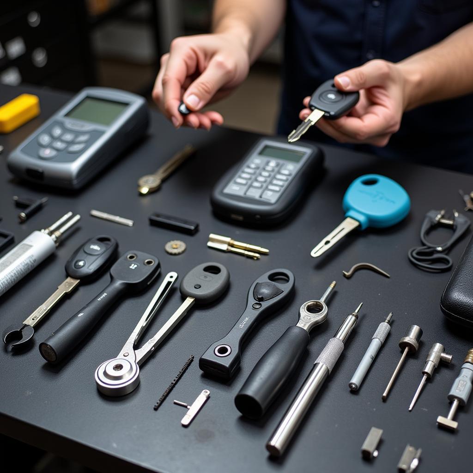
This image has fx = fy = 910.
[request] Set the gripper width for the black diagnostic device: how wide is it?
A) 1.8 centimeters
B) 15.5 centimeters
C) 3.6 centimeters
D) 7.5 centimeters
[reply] D
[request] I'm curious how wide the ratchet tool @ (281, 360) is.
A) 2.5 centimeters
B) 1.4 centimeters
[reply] A
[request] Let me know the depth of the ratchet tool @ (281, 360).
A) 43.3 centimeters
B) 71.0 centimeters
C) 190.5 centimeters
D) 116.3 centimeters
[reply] B
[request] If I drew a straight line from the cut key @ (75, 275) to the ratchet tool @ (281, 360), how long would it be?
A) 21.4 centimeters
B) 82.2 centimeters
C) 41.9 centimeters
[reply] A
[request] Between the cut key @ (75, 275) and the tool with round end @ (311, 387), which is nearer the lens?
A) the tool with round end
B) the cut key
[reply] A
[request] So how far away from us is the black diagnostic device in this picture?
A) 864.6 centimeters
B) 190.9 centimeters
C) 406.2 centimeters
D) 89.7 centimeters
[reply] D
